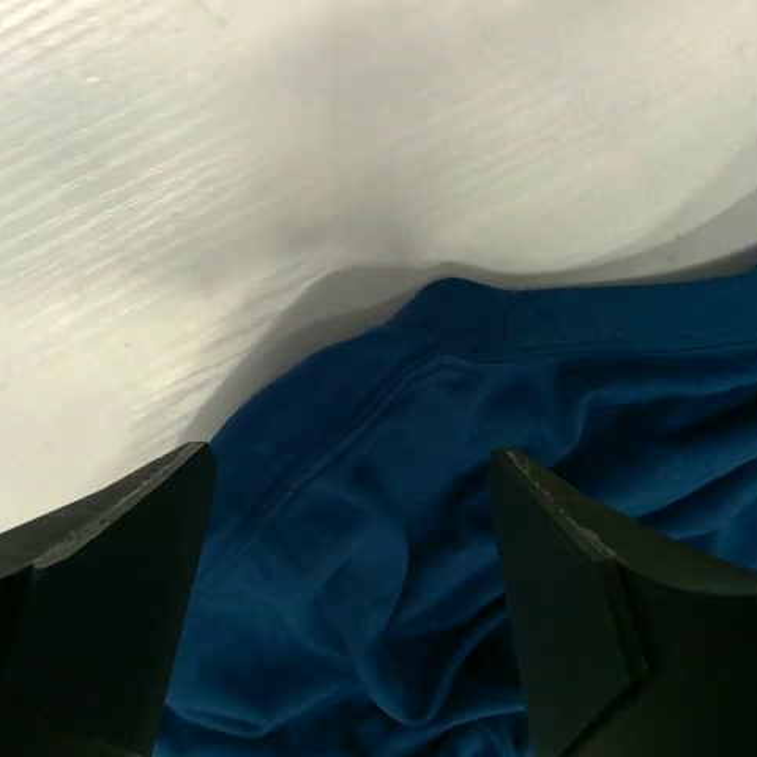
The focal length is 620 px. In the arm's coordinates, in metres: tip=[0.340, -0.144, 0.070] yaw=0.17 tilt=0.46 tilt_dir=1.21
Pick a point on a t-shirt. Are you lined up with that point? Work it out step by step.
T-shirt: at (614, 410)
Going straight down, the gripper lands at: (321, 387)
Gap right in the image ~ 0.102 m
Gap up in the image ~ -0.022 m
Image right, in the arm's axes = (cos(yaw), sin(yaw)) = (cos(0.17), sin(0.17)) = (0.986, 0.169)
Image up, in the arm's axes = (-sin(yaw), cos(yaw)) = (-0.169, 0.986)
Move = gap right * image right + gap up * image up = 0.102 * (0.986, 0.169) + (-0.022) * (-0.169, 0.986) = (0.104, -0.004) m
New position = tip + move = (0.340, -0.144) + (0.104, -0.004) = (0.444, -0.148) m
Distance to move = sqrt(0.104**2 + (-0.004)**2) = 0.104 m
Lined up (within 0.02 m)? 0.104 >= 0.02, so no
